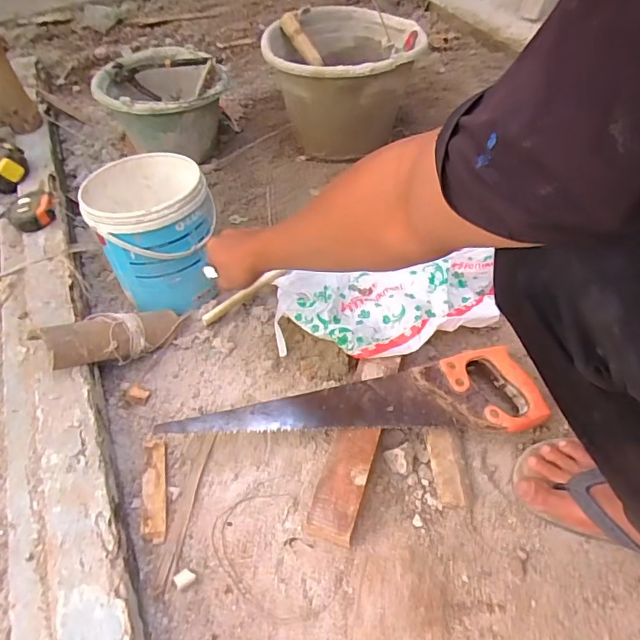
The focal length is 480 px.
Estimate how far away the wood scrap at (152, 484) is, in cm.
57.3
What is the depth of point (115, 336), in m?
0.642
